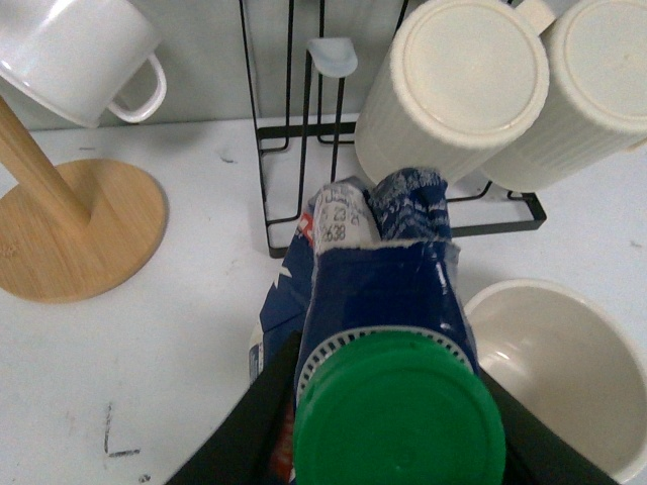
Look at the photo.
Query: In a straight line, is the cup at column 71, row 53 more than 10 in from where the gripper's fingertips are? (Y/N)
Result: N
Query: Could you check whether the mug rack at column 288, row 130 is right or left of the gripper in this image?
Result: left
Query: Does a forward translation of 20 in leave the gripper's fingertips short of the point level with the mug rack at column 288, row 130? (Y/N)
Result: N
